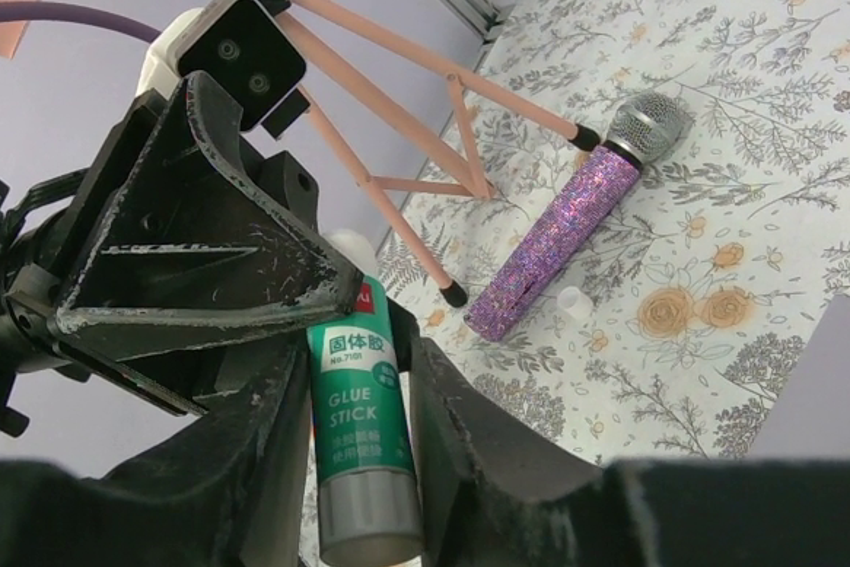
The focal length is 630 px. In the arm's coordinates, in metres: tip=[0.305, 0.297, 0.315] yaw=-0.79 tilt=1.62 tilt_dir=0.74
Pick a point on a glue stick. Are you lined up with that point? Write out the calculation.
Glue stick: pixel (363, 454)
Spot straight below the gripper: (359, 352)
Offset right in the picture ≈ 0.011 m
Offset up in the picture ≈ -0.034 m
Picture right, in the arm's axes = (cos(yaw), sin(yaw)) = (cos(-0.79), sin(-0.79)) = (0.704, -0.710)
Picture up, in the arm's axes = (-sin(yaw), cos(yaw)) = (0.710, 0.704)
Move = offset right × picture right + offset up × picture up = 0.011 × (0.704, -0.710) + (-0.034) × (0.710, 0.704) = (-0.016, -0.032) m
Goal = tip + move = (0.305, 0.297) + (-0.016, -0.032) = (0.289, 0.265) m
Distance to move = √((-0.016)² + (-0.032)²) = 0.036 m
Lined up (within 0.02 m)? 0.036 ≥ 0.02, so no
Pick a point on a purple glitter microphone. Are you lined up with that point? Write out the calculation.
Purple glitter microphone: pixel (650, 121)
Spot straight below the gripper: (359, 352)
Offset right in the picture ≈ 0.037 m
Offset up in the picture ≈ 0.326 m
Picture right, in the arm's axes = (cos(yaw), sin(yaw)) = (cos(-0.79), sin(-0.79)) = (0.704, -0.710)
Picture up, in the arm's axes = (-sin(yaw), cos(yaw)) = (0.710, 0.704)
Move = offset right × picture right + offset up × picture up = 0.037 × (0.704, -0.710) + 0.326 × (0.710, 0.704) = (0.258, 0.203) m
Goal = tip + move = (0.305, 0.297) + (0.258, 0.203) = (0.563, 0.500) m
Distance to move = √(0.258² + 0.203²) = 0.328 m
Lined up (within 0.02 m)? 0.328 ≥ 0.02, so no
